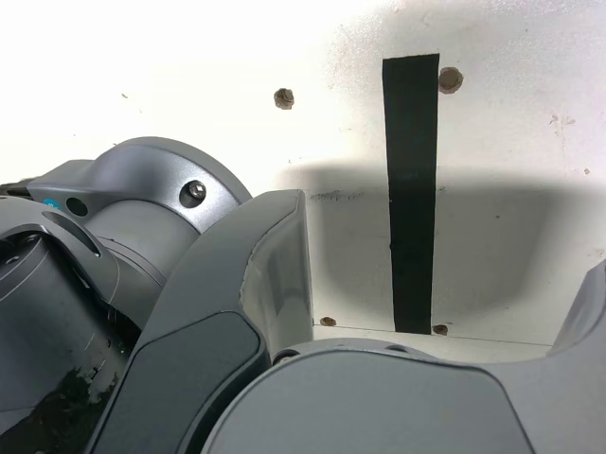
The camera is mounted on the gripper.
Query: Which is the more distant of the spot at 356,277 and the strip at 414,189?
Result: the spot at 356,277
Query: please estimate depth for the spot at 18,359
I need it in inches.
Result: 3.9 in
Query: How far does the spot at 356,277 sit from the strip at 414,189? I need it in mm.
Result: 61 mm
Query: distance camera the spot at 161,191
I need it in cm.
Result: 17.2 cm
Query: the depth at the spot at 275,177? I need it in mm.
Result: 177 mm
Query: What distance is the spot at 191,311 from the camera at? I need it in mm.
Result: 76 mm
